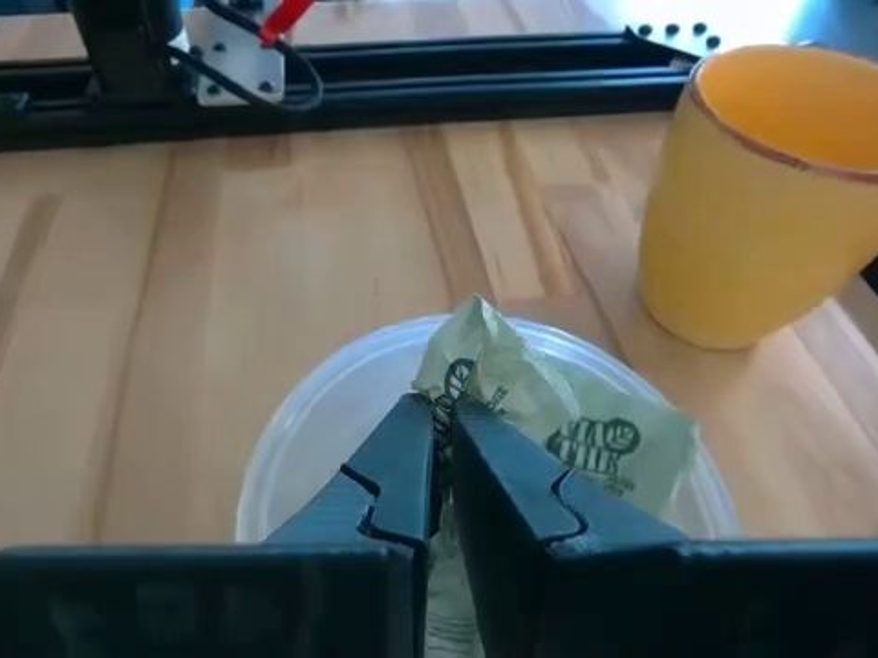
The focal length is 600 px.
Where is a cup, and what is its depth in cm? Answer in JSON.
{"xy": [754, 158], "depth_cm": 18.6}
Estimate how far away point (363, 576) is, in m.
0.034
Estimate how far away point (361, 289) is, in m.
0.284
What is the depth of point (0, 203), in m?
0.323
